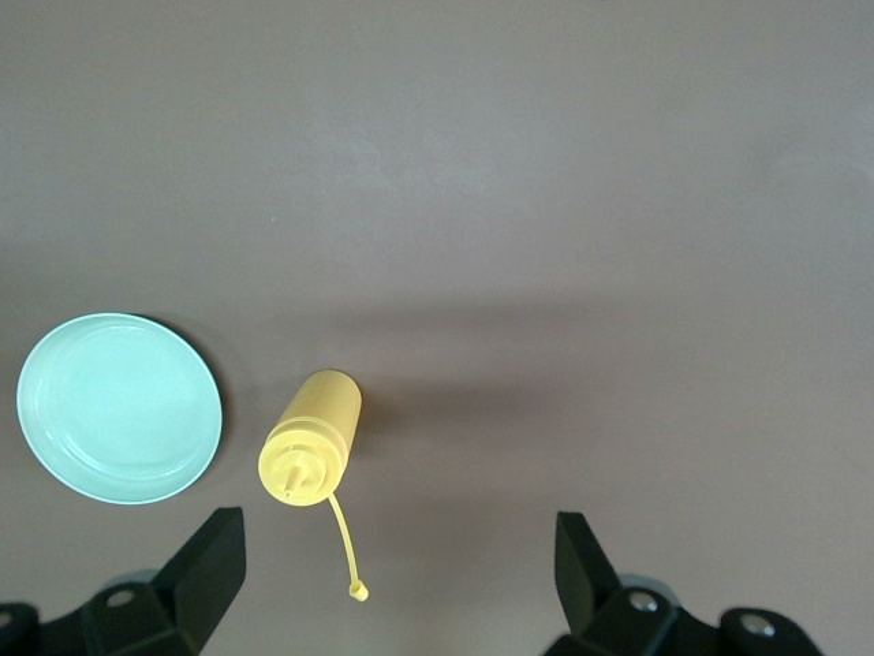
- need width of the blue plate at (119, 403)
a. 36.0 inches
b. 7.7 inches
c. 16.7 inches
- b
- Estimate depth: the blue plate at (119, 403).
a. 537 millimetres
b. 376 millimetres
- a
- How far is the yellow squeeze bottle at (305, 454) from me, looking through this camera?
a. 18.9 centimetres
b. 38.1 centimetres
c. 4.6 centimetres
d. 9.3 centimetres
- b
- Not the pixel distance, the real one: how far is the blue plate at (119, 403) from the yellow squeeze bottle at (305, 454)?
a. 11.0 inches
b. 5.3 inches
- a
